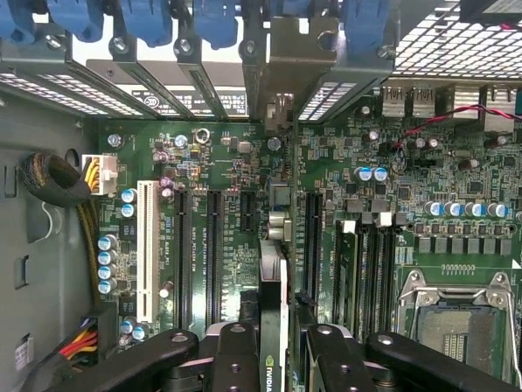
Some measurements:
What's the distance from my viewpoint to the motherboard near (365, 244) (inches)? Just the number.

8.6

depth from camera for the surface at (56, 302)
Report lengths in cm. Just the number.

18.6

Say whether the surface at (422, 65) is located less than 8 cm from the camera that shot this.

No

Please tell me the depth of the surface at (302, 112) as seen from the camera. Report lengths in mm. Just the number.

177

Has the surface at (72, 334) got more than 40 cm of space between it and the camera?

No

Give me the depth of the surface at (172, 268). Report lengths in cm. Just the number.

21.9

